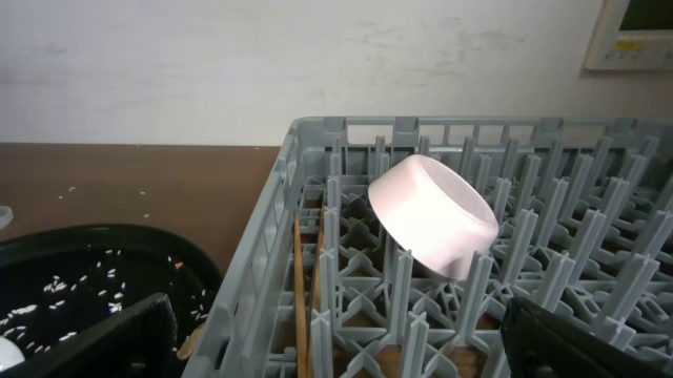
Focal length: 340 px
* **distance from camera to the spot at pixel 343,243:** 366 millimeters.
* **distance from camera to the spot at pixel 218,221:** 434 millimeters.
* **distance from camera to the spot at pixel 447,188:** 286 millimeters.
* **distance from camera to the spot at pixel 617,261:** 334 millimeters.
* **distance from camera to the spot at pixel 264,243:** 264 millimeters.
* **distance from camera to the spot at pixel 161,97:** 613 millimeters.
